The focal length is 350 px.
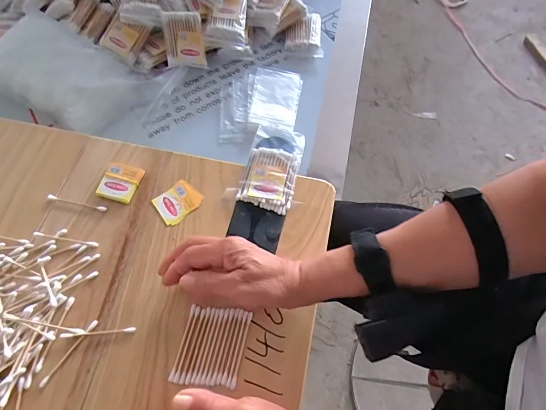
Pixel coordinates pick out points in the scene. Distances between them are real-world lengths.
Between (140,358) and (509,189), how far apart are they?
352 mm

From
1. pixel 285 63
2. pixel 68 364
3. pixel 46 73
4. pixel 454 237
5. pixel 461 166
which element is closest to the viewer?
pixel 454 237

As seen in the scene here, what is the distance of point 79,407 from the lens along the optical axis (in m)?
0.325

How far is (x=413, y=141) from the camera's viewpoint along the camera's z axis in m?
1.082

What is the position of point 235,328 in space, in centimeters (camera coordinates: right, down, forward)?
(-3.8, 12.4, 35.7)

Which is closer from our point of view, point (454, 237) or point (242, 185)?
point (454, 237)

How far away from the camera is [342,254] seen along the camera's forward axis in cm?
31.2

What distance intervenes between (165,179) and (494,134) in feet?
3.480

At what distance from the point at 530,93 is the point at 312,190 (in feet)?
3.626

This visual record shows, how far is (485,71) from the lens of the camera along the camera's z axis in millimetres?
1182

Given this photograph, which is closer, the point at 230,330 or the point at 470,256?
the point at 470,256

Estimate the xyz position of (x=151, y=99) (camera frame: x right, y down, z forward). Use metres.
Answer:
(-0.182, -0.158, 0.530)

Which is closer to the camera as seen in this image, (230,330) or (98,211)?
(230,330)

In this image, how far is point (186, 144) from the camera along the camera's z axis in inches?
20.27

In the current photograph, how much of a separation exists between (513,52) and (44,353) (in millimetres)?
1543

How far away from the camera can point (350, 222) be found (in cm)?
41.6

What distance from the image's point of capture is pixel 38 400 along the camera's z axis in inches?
12.85

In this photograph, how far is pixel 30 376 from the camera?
1.098ft

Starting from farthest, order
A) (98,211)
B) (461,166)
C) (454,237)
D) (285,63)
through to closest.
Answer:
1. (461,166)
2. (285,63)
3. (98,211)
4. (454,237)

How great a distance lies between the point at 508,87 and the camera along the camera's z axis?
45.24 inches

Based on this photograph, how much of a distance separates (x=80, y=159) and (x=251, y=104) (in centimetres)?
24.9

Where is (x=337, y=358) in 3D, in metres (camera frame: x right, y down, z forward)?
(0.150, 0.356, 0.820)

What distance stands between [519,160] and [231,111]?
0.986 m
